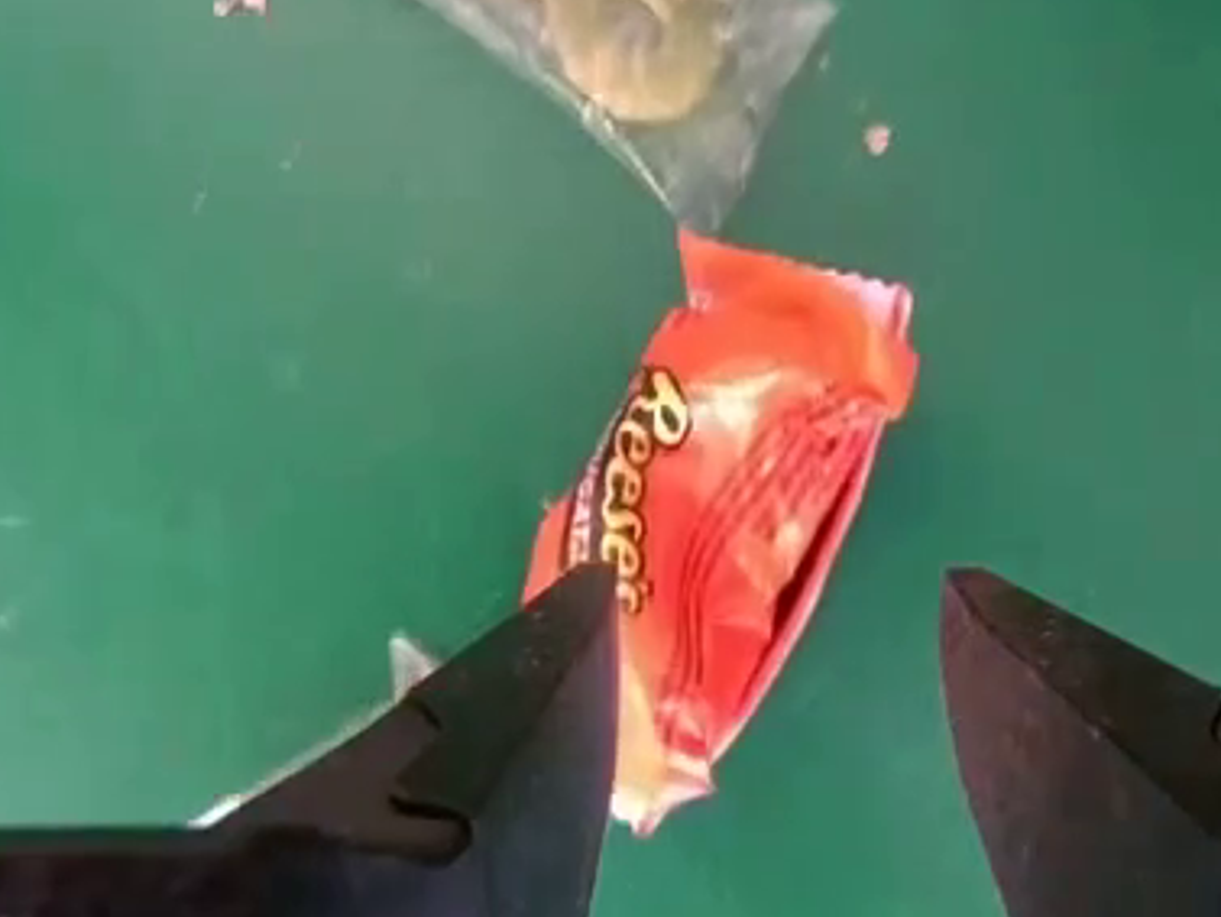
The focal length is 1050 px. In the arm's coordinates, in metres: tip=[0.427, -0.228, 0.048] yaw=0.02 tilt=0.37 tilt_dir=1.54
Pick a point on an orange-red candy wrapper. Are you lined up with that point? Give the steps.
Orange-red candy wrapper: at (714, 500)
Where the gripper would land: (760, 574)
Offset right in the image ≈ -0.007 m
Offset up in the image ≈ 0.010 m
Image right, in the arm's axes = (cos(yaw), sin(yaw)) = (cos(0.02), sin(0.02)) = (1.000, 0.020)
Image up, in the arm's axes = (-sin(yaw), cos(yaw)) = (-0.020, 1.000)
Move = offset right * image right + offset up * image up = -0.007 * (1.000, 0.020) + 0.010 * (-0.020, 1.000) = (-0.007, 0.010) m
Target = tip + move = (0.427, -0.228) + (-0.007, 0.010) = (0.420, -0.218) m
Length of the move = sqrt((-0.007)^2 + 0.010^2) = 0.012 m
Lined up (within 0.02 m)? 0.012 < 0.02, so yes
